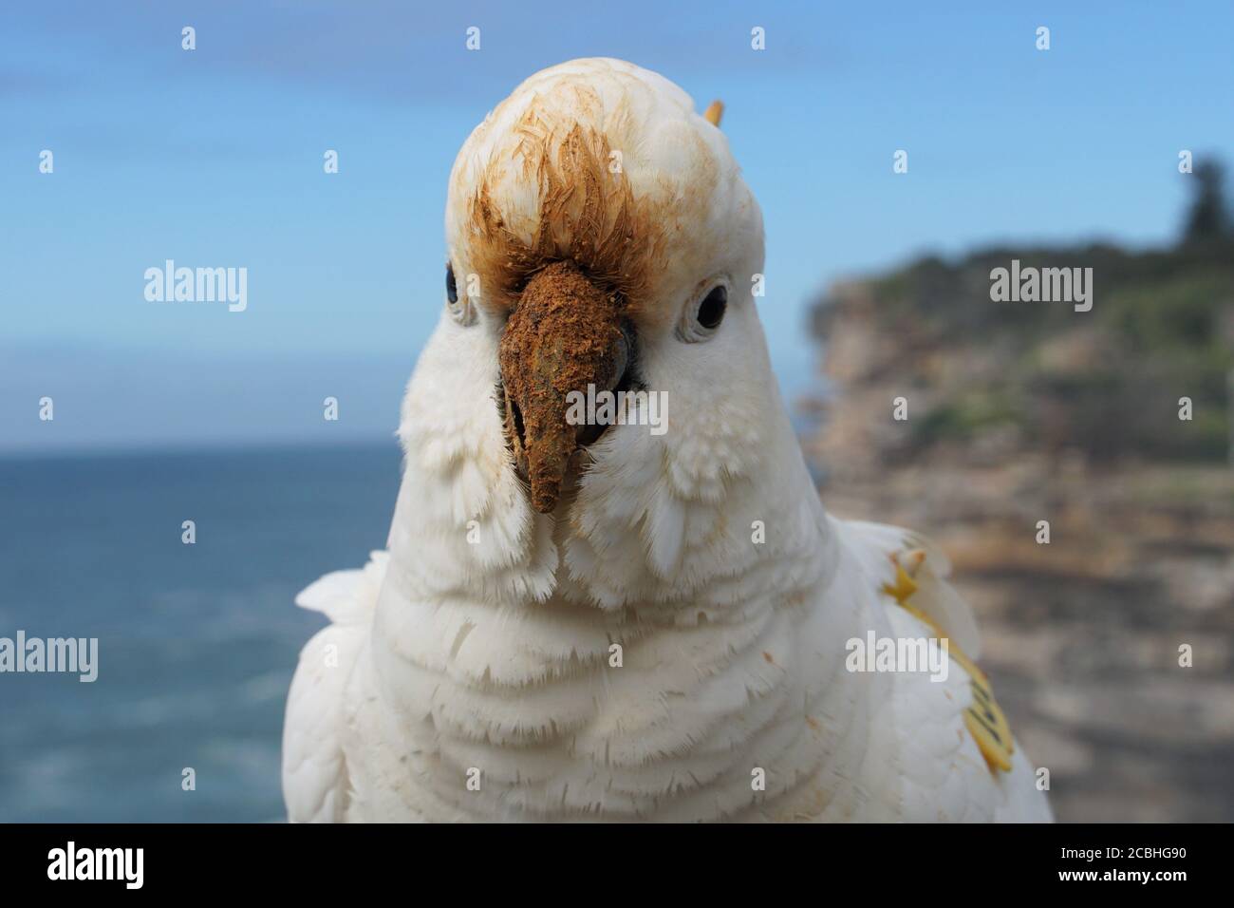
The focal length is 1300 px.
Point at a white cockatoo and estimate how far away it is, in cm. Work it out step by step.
Position in the image: (628, 529)
Edges: (511, 97), (708, 820)
Size in pixels = √((708 − 511)² + (820 − 97)²) = 749 px
Real size ≈ 16.2 cm
Distance from the camera = focal length × real size / size in pixels = 1300 × 16.2 / 749 = 28.1 cm
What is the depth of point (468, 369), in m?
0.276
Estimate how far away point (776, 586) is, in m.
0.286
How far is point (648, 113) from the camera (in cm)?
26.6
